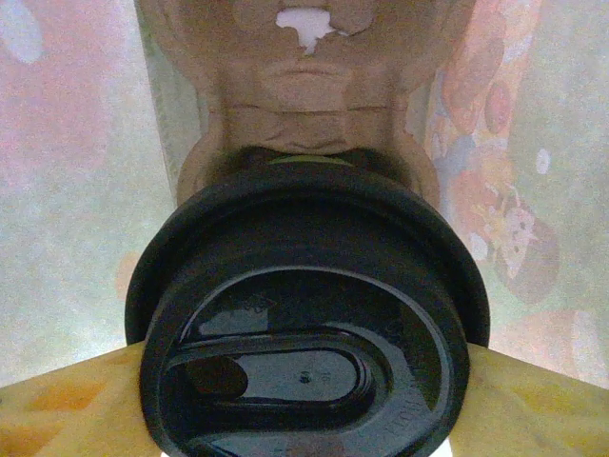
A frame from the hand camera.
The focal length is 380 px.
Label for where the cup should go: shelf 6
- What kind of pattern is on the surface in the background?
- It has a pastel print with rounded shapes and small cartoon figures.
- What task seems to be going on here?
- The gripper seems to be putting a lidded cup into a cardboard carrier or taking it out.
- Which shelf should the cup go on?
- The cup should go on shelf 6.
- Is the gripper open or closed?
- Open, with its fingers apart
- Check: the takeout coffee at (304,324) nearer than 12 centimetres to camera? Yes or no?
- Yes
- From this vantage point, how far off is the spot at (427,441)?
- 8.4 centimetres
